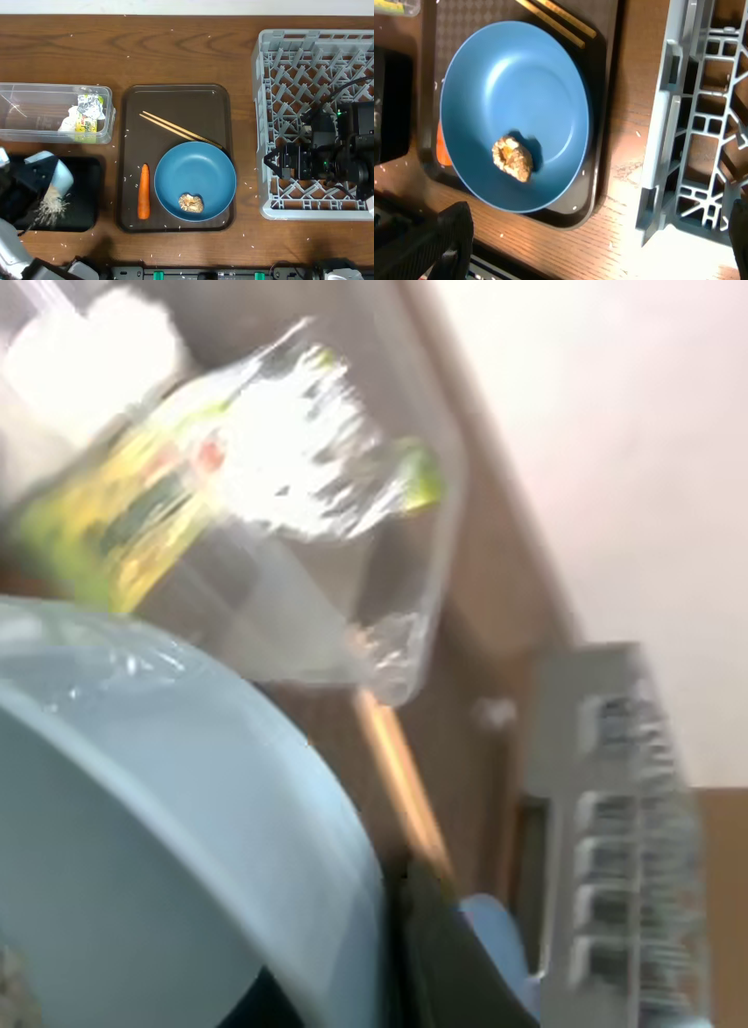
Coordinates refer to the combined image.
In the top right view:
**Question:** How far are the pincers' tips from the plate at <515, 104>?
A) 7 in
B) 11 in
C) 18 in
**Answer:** B

